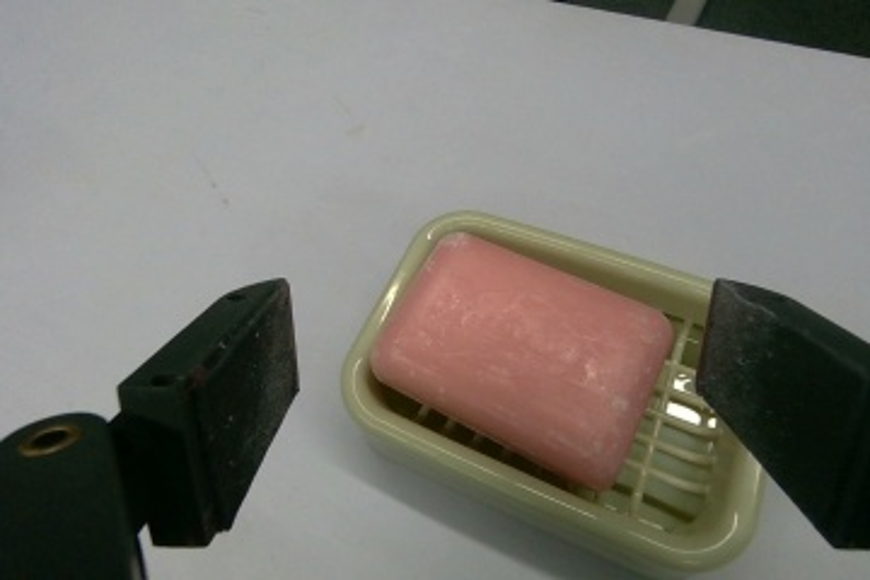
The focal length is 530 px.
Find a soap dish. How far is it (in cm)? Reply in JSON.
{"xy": [670, 523], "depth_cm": 14.6}
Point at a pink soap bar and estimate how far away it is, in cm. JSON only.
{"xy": [515, 346], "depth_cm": 14.7}
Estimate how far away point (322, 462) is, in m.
0.182
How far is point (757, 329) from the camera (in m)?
0.084
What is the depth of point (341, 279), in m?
0.218
